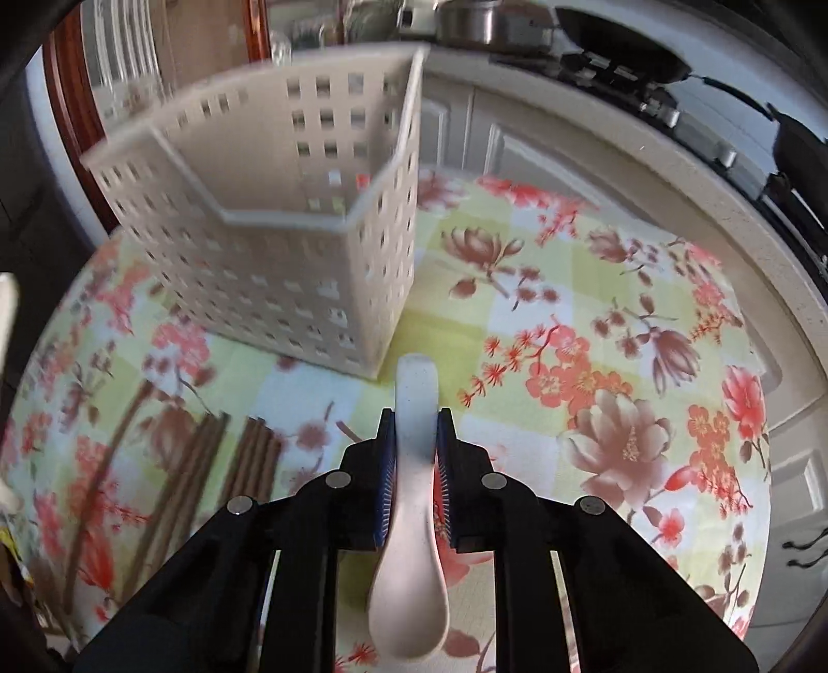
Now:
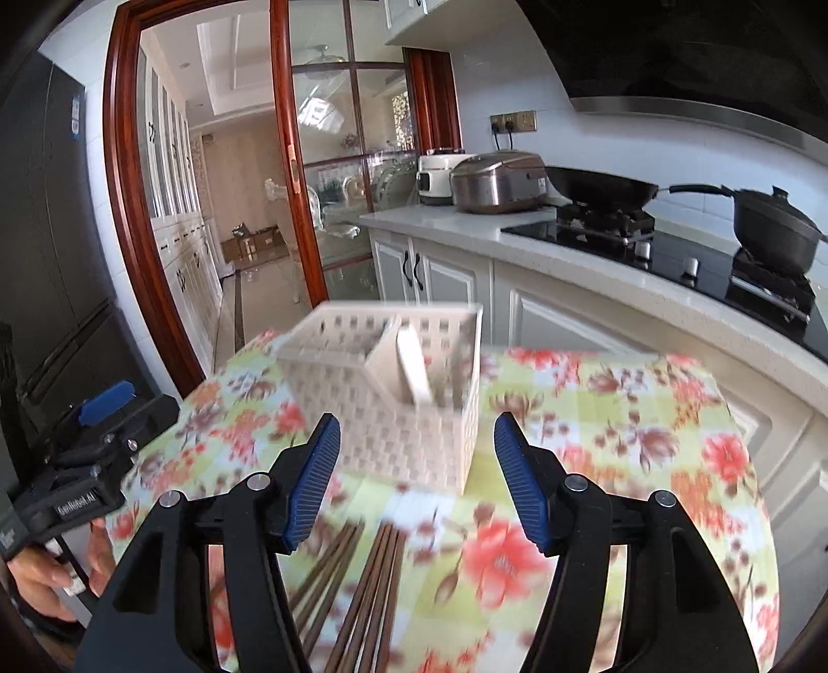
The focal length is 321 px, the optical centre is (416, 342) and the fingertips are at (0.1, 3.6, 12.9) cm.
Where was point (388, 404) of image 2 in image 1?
[207, 202]
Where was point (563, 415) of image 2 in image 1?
[551, 276]
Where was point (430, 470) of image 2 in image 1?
[314, 330]
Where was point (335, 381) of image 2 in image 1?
[143, 176]
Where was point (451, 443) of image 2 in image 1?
[335, 278]
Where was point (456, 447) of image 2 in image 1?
[345, 286]
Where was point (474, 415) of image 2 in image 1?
[403, 242]
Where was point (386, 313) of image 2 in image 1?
[265, 79]
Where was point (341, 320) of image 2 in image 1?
[208, 104]
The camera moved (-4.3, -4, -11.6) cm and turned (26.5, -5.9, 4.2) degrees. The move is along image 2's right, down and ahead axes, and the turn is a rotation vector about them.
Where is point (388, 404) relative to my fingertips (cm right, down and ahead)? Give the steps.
Match in image 1: (207, 202)
Lens distortion: too large to triangulate
Estimated depth: about 22.1 cm
Right of the camera: about -2.0 cm
Down from the camera: about 4.4 cm
From the fingertips = (right, down, depth) - fingertips = (-2.0, 4.4, 22.1) - (0.1, 3.6, 12.9) = (-2.1, 0.8, 9.2) cm
Is that point where the fingertips would close? no
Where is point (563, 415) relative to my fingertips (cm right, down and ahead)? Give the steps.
Match in image 1: (551, 276)
Lens distortion: too large to triangulate
Estimated depth: about 33.0 cm
Right of the camera: about 16.8 cm
Down from the camera: about 8.4 cm
From the fingertips = (right, down, depth) - fingertips = (16.8, 8.4, 33.0) - (0.1, 3.6, 12.9) = (16.7, 4.8, 20.1) cm
Is that point where the fingertips would close? no
